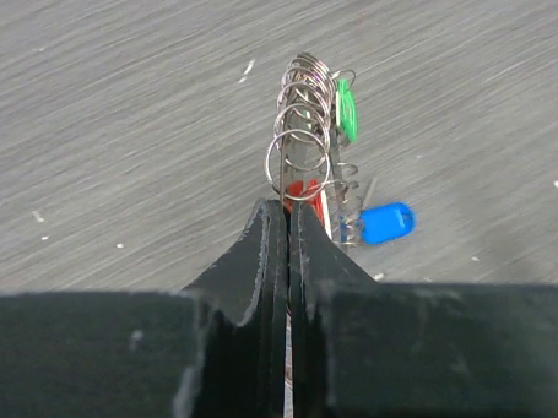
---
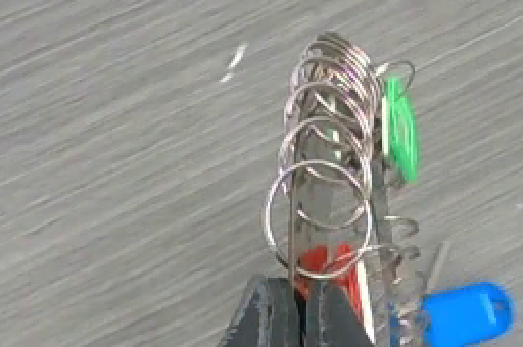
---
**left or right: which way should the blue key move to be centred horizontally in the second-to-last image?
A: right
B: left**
B: left

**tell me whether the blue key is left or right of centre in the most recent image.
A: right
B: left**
A: right

